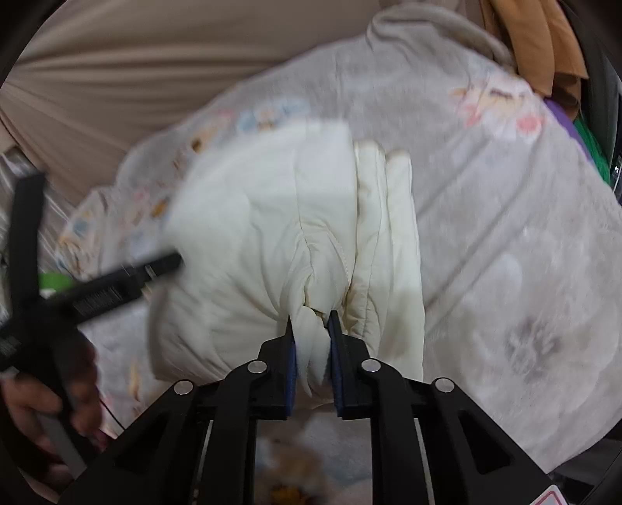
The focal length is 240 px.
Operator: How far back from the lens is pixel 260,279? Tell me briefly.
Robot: Somewhere near 14.7 cm.
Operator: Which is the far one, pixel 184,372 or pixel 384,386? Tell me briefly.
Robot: I'd go with pixel 184,372.
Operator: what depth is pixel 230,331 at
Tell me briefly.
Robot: Around 14.5 cm.
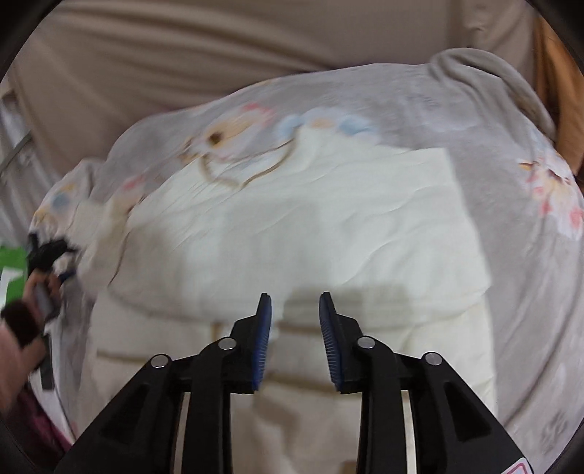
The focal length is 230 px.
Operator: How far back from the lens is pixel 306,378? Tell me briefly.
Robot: Somewhere near 15.6 cm.
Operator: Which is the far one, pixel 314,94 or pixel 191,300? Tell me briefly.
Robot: I'd go with pixel 314,94.
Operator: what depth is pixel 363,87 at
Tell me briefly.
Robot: Around 36.3 cm.
